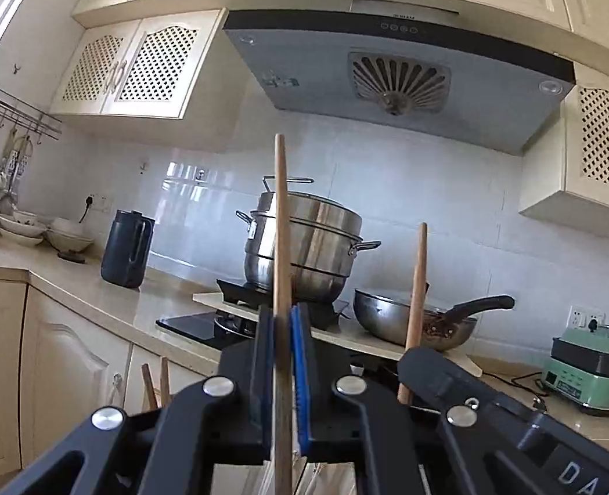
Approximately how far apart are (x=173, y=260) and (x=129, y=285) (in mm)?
333

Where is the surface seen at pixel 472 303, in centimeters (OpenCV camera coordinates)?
(29.7, 10.2, 57.7)

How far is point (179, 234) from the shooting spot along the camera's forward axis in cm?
133.9

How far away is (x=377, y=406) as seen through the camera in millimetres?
73

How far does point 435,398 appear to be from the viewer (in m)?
0.121

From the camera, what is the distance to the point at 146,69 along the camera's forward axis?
1.056 meters

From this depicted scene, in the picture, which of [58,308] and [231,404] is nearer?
[231,404]

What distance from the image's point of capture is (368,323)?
2.596 feet

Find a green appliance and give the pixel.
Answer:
(588,371)

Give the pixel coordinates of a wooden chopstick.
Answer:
[281,220]

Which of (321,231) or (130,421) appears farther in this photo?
(321,231)

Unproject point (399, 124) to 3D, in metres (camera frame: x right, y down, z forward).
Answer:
(0.334, -0.419, 1.152)

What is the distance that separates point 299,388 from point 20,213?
1.459 meters

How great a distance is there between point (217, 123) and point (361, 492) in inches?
50.19

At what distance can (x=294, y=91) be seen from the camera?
111.4 centimetres

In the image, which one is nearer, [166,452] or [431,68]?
[166,452]

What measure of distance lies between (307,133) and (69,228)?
1.037 m

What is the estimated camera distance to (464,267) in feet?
3.578

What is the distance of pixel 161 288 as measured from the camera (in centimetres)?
116.5
